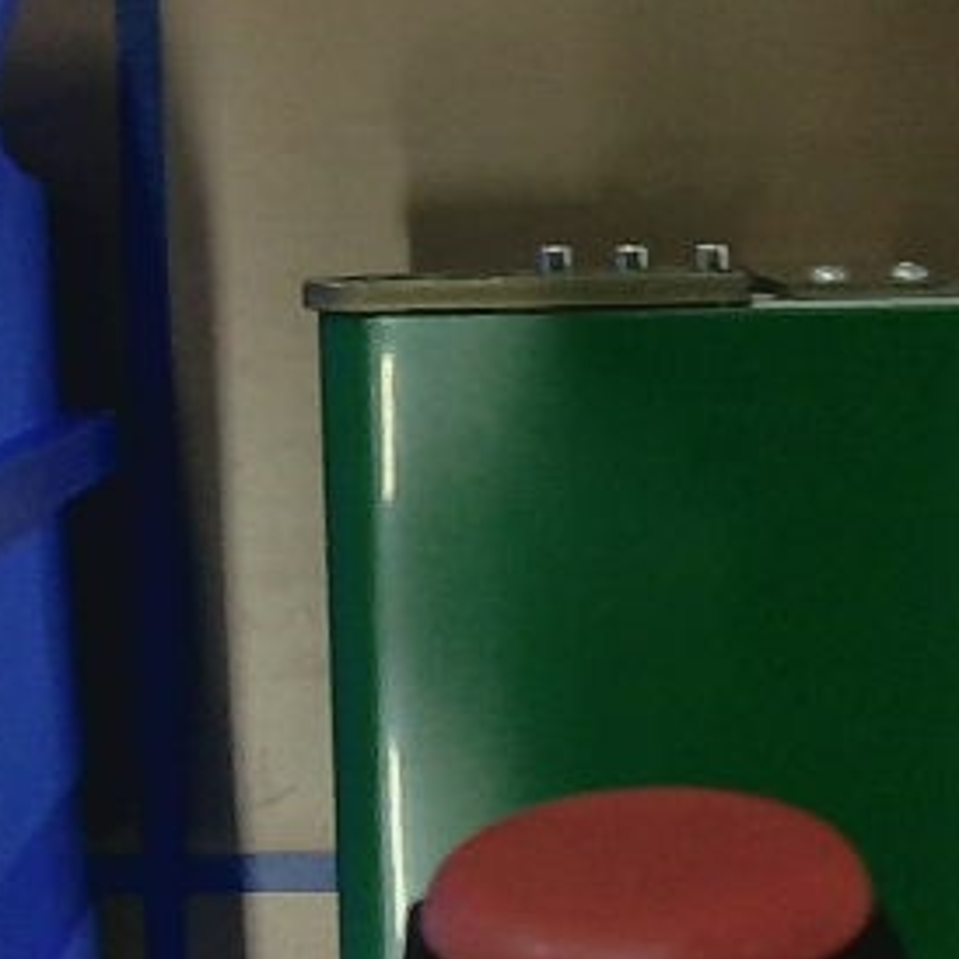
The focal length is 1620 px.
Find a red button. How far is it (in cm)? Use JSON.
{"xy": [663, 904], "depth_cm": 14.0}
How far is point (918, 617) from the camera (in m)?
0.302
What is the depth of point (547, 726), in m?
0.308
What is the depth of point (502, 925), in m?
0.139
